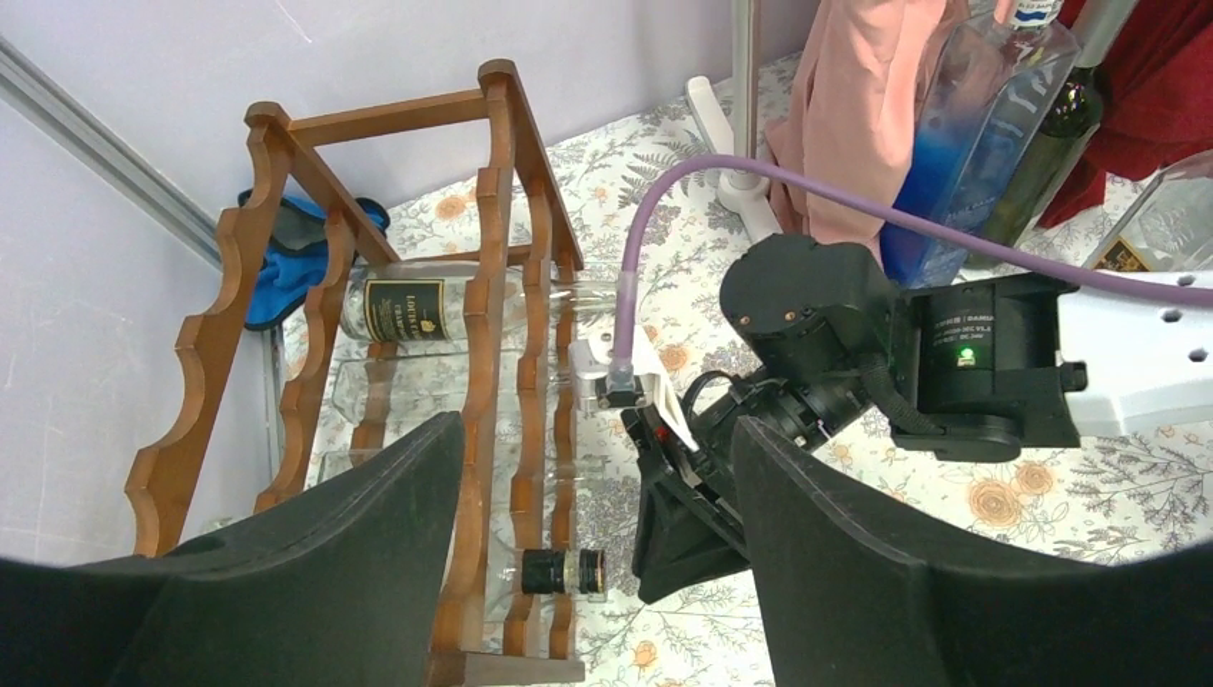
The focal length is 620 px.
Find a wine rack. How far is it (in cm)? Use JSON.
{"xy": [283, 139], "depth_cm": 51.9}
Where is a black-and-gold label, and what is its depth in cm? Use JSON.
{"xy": [402, 301], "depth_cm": 61.3}
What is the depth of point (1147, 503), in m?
0.50
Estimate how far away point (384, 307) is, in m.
0.62
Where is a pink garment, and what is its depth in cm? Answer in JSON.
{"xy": [840, 142], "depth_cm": 45.2}
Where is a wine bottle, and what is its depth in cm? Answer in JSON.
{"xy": [1076, 113], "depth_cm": 45.8}
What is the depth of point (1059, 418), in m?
0.26
